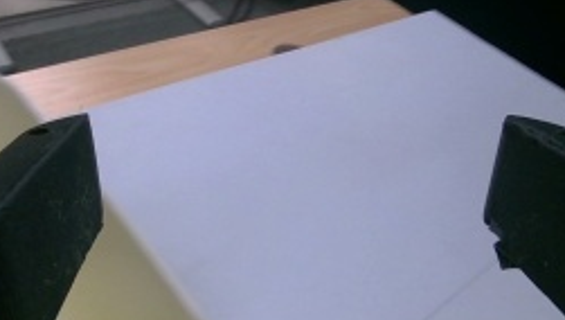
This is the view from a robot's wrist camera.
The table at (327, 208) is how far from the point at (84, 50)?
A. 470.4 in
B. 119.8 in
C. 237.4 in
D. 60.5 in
D.
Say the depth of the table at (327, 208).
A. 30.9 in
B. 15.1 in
B.
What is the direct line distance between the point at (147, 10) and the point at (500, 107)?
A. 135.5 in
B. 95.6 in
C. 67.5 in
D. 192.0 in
C.
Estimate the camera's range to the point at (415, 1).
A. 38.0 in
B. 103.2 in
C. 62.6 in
C.
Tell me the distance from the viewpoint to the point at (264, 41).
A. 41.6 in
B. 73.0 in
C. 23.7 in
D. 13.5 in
C.
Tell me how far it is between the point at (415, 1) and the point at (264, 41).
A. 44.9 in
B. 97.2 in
A.
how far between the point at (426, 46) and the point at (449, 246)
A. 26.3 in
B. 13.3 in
B.
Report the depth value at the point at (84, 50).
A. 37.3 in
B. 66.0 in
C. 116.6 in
B.
